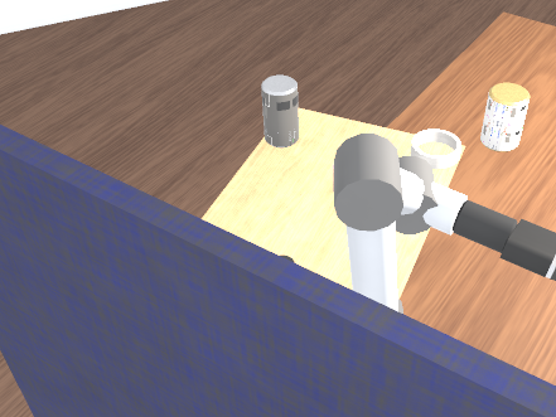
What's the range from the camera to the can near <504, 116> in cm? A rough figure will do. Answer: 132 cm
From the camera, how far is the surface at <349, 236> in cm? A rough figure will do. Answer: 81 cm
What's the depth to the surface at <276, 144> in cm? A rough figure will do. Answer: 140 cm
